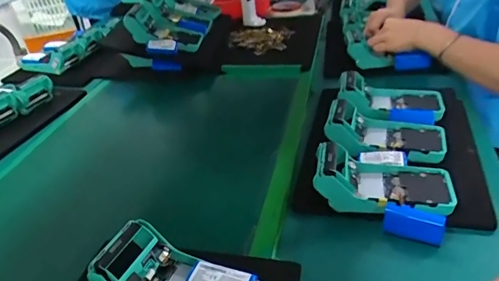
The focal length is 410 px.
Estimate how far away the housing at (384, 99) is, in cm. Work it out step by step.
Opposite edges: (339, 88), (443, 114)
True size ≈ 17.9 cm
Apparent size = √((443 - 339)² + (114 - 88)²) = 107 px
Depth = focal length × true size / apparent size = 410 × 17.9 / 107 = 68.6 cm
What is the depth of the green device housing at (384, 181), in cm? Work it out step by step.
Opposite edges: (315, 172), (456, 206)
True size ≈ 18.6 cm
Apparent size = √((456 - 315)² + (206 - 172)²) = 145 px
Depth = focal length × true size / apparent size = 410 × 18.6 / 145 = 52.6 cm
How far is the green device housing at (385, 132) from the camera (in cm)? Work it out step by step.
Opposite edges: (326, 121), (445, 154)
True size ≈ 18.6 cm
Apparent size = √((445 - 326)² + (154 - 121)²) = 123 px
Depth = focal length × true size / apparent size = 410 × 18.6 / 123 = 62.0 cm
